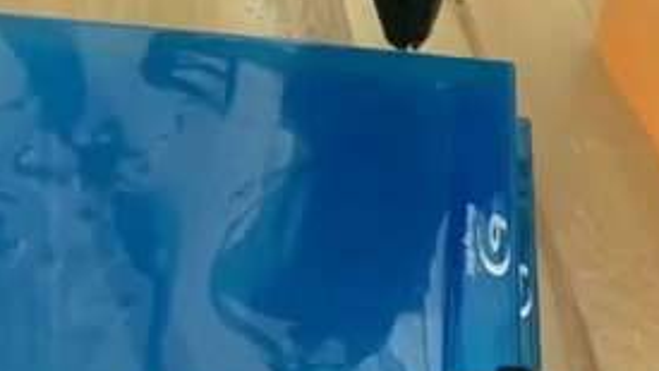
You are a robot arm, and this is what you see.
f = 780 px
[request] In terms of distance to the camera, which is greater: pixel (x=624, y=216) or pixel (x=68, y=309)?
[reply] pixel (x=624, y=216)
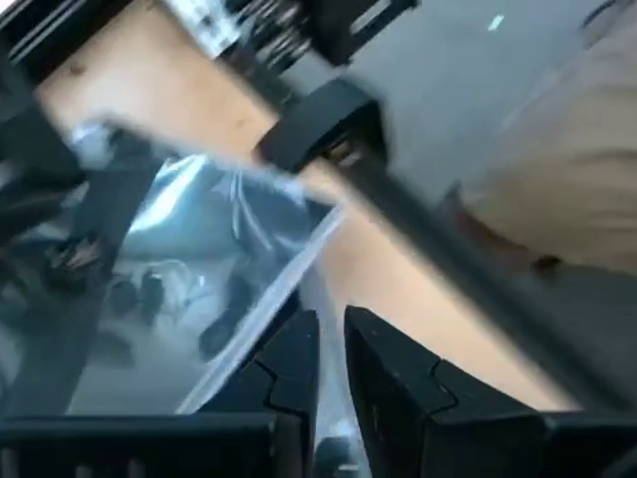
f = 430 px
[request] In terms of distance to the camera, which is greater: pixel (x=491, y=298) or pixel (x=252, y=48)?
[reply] pixel (x=252, y=48)
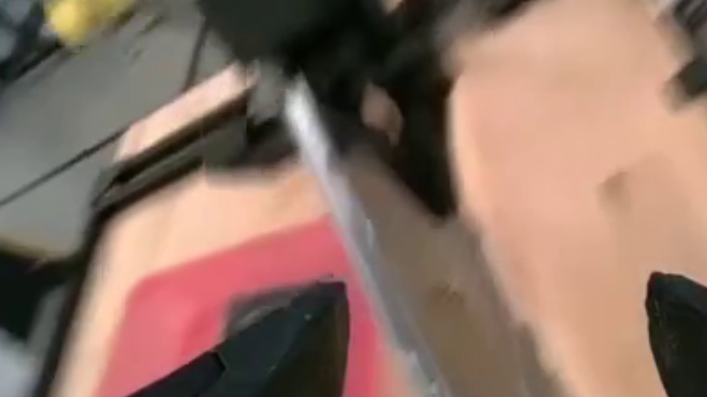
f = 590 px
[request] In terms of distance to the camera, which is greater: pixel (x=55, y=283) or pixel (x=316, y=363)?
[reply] pixel (x=55, y=283)
